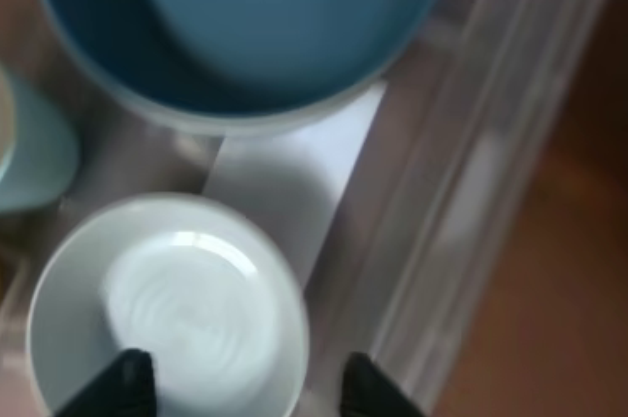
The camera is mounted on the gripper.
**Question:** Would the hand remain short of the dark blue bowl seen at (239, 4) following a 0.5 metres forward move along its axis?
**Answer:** no

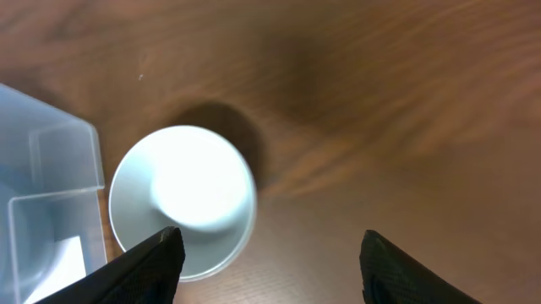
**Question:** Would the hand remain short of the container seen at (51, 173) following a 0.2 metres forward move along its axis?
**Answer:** no

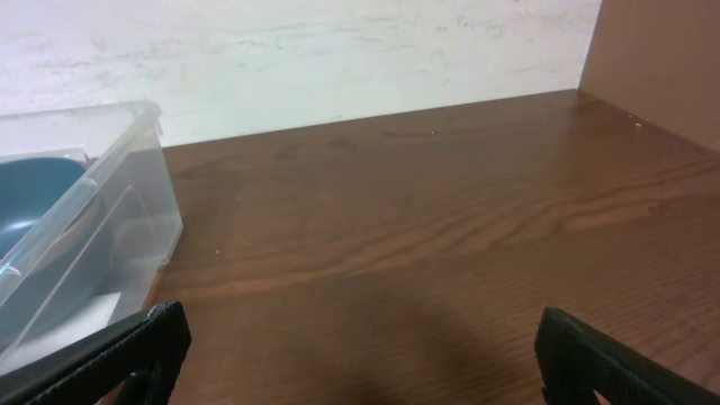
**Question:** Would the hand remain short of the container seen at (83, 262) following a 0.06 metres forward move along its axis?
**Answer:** yes

